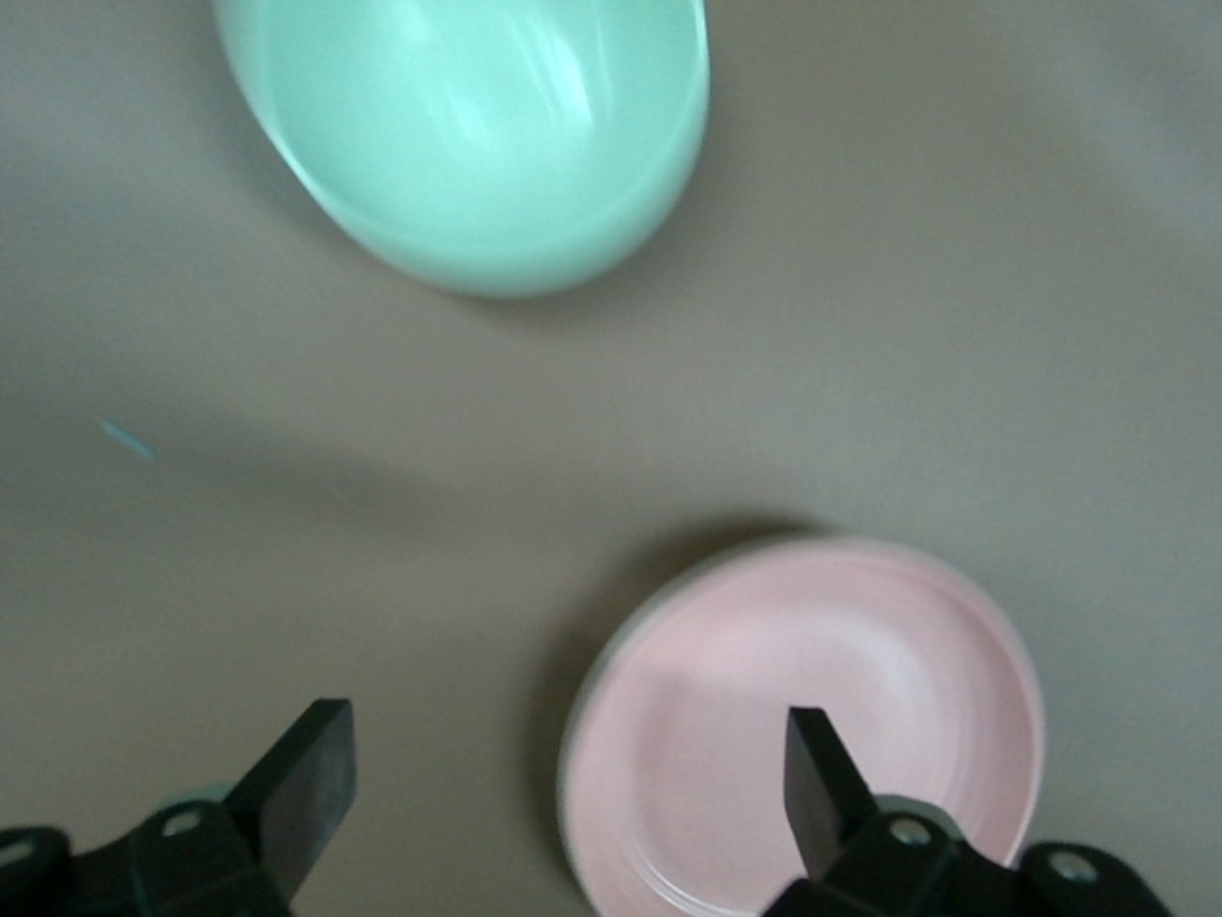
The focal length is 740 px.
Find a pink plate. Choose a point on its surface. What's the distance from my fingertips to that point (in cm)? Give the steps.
Where the fingertips would meet: at (570, 746), depth ≈ 16.4 cm
Pink plate: at (863, 631), depth ≈ 29.5 cm
Forward = object depth - fingertip depth = 29.5 - 16.4 = 13.1 cm
Right of the fingertips ≈ 10.9 cm
Down from the fingertips ≈ 0.4 cm
Total distance = √(forward² + right² + down²) = √(13.1² + 10.9² + 0.4²) = 17.0 cm
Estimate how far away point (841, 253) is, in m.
0.289
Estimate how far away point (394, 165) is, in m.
0.240
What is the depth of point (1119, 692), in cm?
34.1
